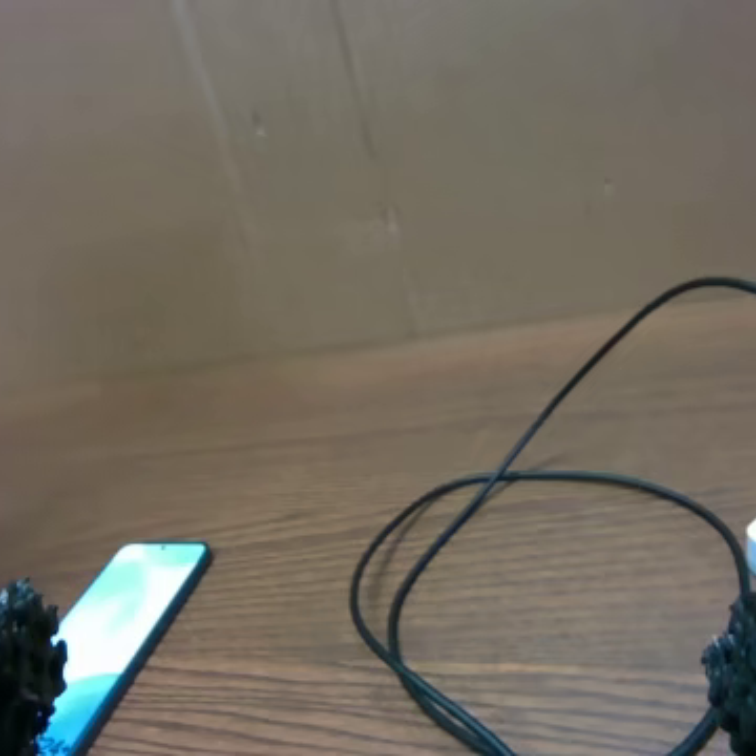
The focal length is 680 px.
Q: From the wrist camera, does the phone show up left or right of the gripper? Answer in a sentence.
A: In this image, the phone sits on the gripper's left.
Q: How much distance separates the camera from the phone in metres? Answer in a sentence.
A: The camera is separated from the phone by 0.406 m.
